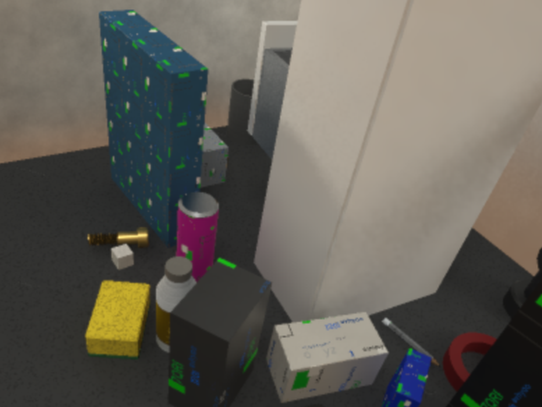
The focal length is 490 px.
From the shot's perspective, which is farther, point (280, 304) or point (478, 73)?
point (280, 304)

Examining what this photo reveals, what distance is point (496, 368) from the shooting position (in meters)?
0.49

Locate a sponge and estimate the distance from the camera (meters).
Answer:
(119, 321), 0.594 meters

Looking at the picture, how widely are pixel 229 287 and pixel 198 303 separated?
37 millimetres

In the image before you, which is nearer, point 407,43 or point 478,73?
point 407,43

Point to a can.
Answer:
(197, 230)

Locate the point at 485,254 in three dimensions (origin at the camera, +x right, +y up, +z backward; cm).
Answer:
(38.6, -9.2, -87.8)

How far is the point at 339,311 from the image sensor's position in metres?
0.67

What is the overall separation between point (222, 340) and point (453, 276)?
510mm

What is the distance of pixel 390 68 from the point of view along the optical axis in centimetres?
44.2

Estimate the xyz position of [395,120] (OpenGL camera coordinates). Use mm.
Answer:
(119, 79, -484)

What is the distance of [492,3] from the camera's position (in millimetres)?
450

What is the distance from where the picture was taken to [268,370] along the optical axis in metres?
0.61

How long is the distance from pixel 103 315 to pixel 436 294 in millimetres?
503

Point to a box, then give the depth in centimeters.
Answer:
[325, 356], 56.1 centimeters

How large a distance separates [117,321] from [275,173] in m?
0.27

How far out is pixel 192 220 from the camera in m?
0.64

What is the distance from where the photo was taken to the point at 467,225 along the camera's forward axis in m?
0.69

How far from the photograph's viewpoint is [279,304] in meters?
0.71
